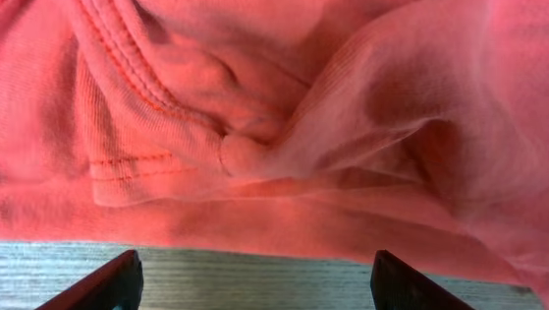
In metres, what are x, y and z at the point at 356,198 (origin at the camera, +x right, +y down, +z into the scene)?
(0.032, 0.017, 0.127)

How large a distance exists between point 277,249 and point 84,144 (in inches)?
3.15

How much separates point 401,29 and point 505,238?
0.315 feet

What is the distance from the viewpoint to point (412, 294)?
0.238 ft

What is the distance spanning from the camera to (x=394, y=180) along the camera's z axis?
12.3cm

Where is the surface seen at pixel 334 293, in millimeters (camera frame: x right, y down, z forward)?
(27, 63, 147)

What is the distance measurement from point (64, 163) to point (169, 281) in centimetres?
6.0

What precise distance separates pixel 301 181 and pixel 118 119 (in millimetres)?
67

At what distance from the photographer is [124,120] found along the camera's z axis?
9.9 centimetres

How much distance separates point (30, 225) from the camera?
106mm

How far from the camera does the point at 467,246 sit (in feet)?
0.47

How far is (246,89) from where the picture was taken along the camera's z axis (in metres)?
0.10

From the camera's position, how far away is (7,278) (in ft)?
0.37

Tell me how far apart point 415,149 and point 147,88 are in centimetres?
9.1

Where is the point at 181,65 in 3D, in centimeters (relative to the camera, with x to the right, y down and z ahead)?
(-2.8, -2.7, 9.5)

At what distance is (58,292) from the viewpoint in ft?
0.39

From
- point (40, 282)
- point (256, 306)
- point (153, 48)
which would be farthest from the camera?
point (256, 306)

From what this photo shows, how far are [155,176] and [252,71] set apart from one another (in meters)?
0.05

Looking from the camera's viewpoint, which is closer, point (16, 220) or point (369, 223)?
point (16, 220)

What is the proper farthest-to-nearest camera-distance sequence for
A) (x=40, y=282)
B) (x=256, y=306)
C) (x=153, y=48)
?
1. (x=256, y=306)
2. (x=40, y=282)
3. (x=153, y=48)

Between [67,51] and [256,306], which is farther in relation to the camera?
[256,306]

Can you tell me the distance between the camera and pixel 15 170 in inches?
3.88
